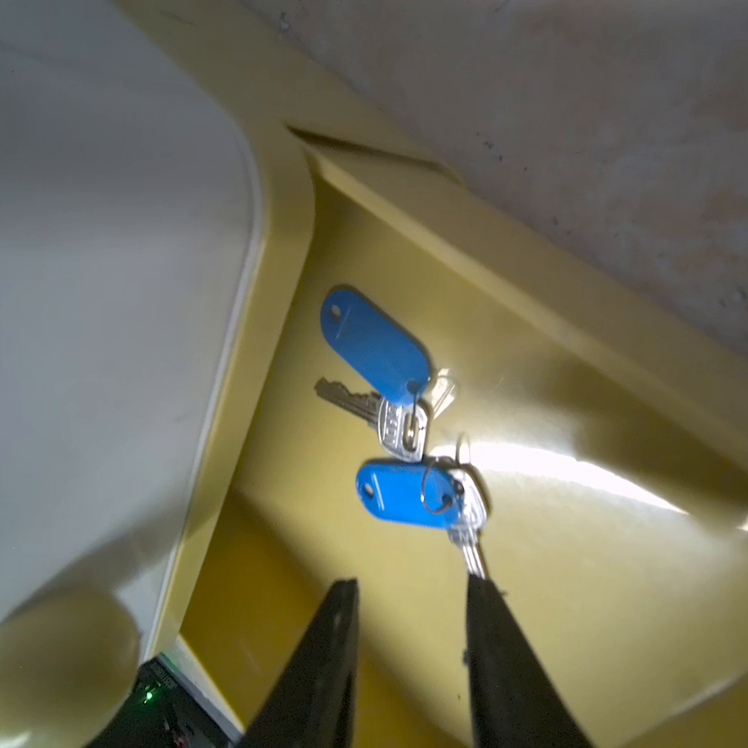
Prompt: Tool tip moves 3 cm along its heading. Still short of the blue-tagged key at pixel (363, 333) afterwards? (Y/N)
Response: Y

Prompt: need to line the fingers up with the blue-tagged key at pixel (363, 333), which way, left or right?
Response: Left

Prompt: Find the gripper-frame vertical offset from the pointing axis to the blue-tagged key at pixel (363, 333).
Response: 3.0 cm up

